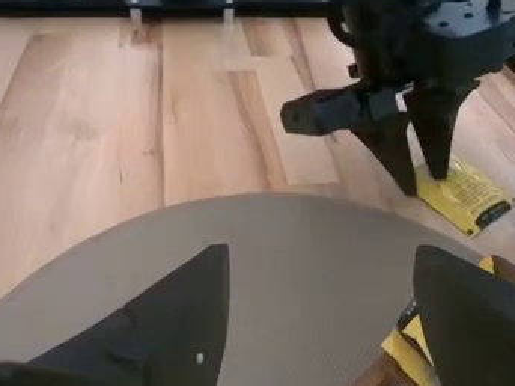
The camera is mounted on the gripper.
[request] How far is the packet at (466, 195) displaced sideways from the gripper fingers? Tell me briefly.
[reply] Roughly 130 millimeters right.
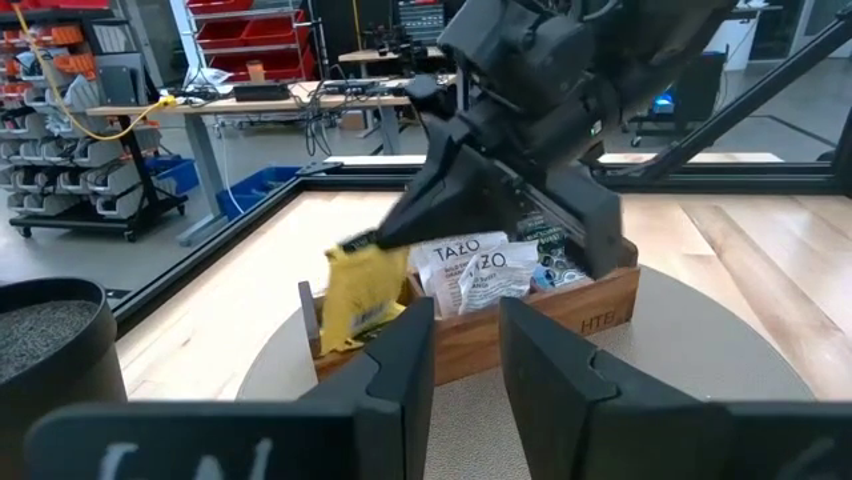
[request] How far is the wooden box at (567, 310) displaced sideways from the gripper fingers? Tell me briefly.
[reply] Roughly 89 millimeters right.
